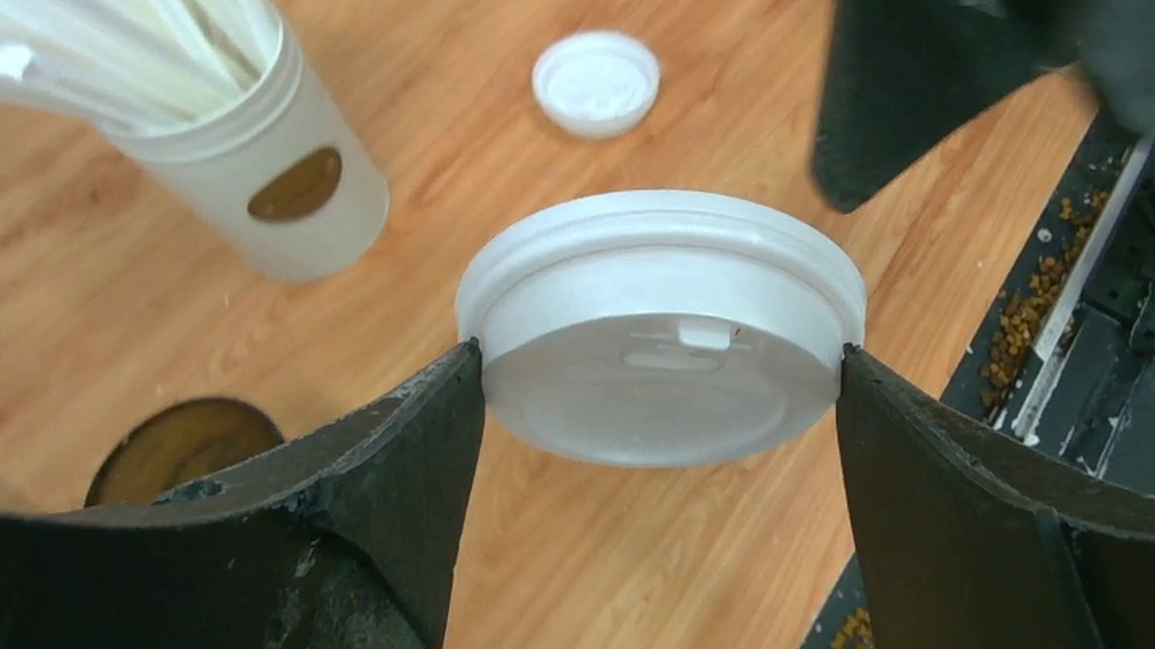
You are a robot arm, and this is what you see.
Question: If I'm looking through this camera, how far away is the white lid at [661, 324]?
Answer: 12.0 centimetres or so.

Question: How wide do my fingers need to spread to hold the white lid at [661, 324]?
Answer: It's about 8.0 centimetres across.

